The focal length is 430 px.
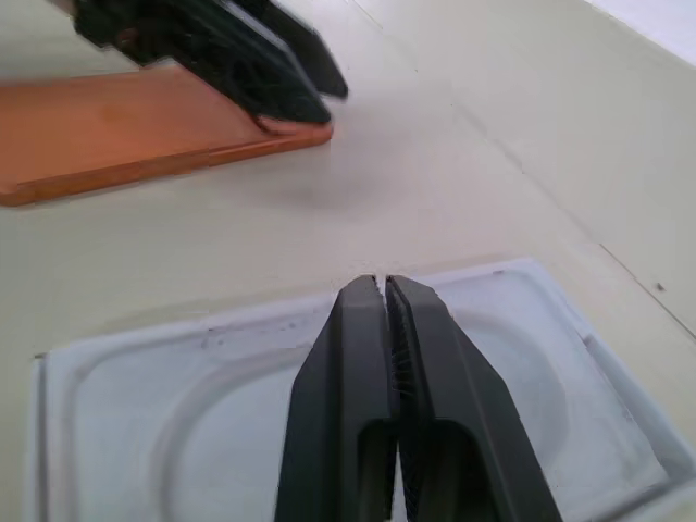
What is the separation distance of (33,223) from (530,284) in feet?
0.71

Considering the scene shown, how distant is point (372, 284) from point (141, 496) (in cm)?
8.6

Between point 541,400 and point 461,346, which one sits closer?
point 461,346

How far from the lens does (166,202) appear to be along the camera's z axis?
0.635 ft

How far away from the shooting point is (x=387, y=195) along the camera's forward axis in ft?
0.74

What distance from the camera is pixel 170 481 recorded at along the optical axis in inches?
4.59

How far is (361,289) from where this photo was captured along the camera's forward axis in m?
0.09

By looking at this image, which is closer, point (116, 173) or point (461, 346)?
point (461, 346)

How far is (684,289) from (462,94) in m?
0.20

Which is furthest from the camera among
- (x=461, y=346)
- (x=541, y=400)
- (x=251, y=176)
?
(x=251, y=176)

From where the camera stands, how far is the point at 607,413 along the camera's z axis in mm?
157

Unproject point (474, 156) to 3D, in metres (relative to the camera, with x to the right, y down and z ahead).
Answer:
(0.084, -0.066, 0.271)

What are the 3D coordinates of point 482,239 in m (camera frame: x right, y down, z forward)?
(0.070, -0.011, 0.215)

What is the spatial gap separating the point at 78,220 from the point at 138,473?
0.373ft

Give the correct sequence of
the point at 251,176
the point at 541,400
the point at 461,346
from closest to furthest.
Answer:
the point at 461,346 < the point at 541,400 < the point at 251,176

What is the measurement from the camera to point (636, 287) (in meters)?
0.21

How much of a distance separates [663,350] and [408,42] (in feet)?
1.00

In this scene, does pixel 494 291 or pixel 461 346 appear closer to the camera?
pixel 461 346

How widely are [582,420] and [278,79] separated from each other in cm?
16.5

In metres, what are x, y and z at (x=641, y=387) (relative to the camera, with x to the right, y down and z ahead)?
(0.119, 0.051, 0.168)

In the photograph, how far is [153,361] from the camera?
137 mm

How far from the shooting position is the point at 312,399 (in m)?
0.06

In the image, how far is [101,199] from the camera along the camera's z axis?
0.19 metres
